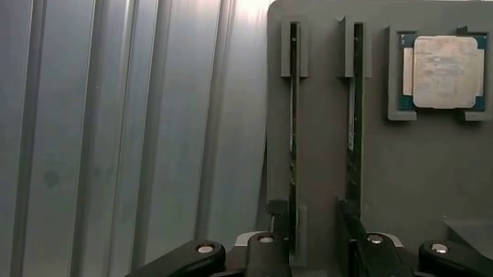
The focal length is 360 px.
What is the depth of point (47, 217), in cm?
23.6
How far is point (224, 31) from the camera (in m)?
0.233
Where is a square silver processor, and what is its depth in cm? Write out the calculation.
Position in the image: (448, 62)
Endpoints: (448, 36), (448, 108)
Size in the image = 108 - 36 = 72 px
Physical size ≈ 4.3 cm
Depth = focal length * physical size / size in the image = 360 * 4.3 / 72 = 21.5 cm
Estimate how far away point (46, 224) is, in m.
0.236
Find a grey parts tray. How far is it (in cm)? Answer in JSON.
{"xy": [435, 165], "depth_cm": 23.0}
